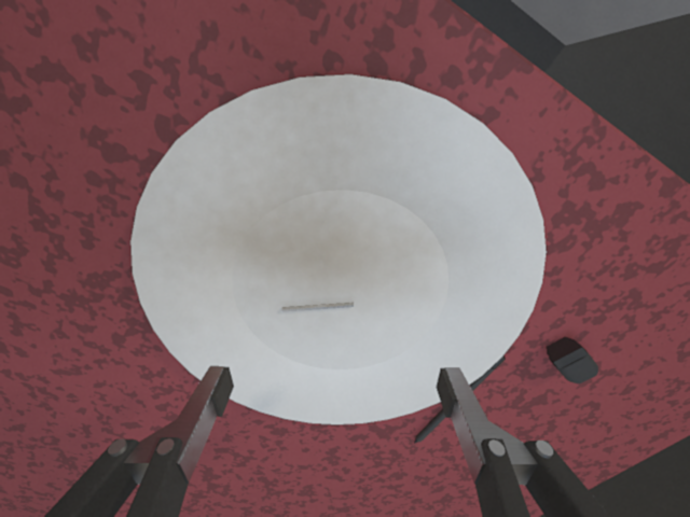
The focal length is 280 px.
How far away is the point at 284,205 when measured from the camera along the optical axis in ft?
0.548

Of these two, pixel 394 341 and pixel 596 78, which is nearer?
pixel 394 341

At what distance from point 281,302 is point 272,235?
0.169ft

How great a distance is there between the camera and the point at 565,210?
176 millimetres

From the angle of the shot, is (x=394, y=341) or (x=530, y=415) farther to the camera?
(x=530, y=415)

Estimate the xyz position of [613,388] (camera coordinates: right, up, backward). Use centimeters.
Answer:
(24.5, -11.8, -25.9)

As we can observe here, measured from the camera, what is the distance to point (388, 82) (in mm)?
128

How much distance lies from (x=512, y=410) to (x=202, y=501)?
1.230ft

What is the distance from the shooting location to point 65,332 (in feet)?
0.707

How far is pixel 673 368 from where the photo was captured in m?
0.248

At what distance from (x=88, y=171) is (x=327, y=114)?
13.9cm

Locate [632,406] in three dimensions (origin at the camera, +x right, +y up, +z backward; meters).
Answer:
(0.275, -0.142, -0.272)

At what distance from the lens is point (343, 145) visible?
14.5 cm

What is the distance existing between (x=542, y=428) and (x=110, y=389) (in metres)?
0.409

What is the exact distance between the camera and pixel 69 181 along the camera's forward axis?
0.532ft

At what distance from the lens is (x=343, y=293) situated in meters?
0.198

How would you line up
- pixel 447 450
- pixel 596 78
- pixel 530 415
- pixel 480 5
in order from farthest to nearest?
pixel 596 78 > pixel 480 5 > pixel 447 450 > pixel 530 415
